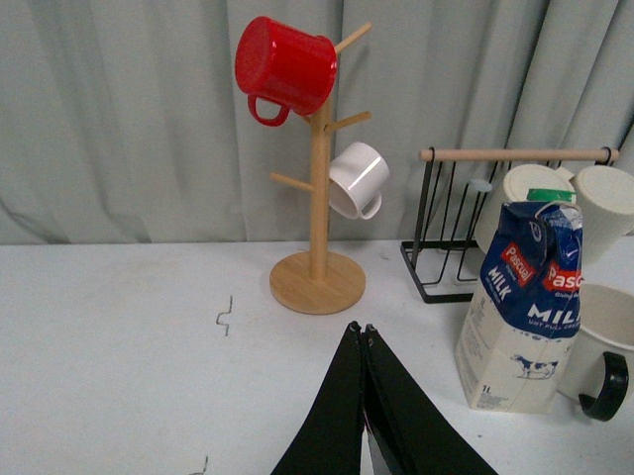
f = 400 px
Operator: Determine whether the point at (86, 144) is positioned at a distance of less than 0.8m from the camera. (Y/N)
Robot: Y
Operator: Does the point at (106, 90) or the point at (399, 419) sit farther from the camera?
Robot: the point at (106, 90)
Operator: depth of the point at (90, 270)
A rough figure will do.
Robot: around 0.54m
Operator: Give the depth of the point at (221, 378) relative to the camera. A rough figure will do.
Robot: around 0.39m
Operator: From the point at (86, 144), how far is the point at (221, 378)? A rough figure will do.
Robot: around 0.34m
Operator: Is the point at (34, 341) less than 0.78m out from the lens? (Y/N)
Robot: Y
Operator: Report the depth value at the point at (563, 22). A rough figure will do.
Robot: around 0.43m
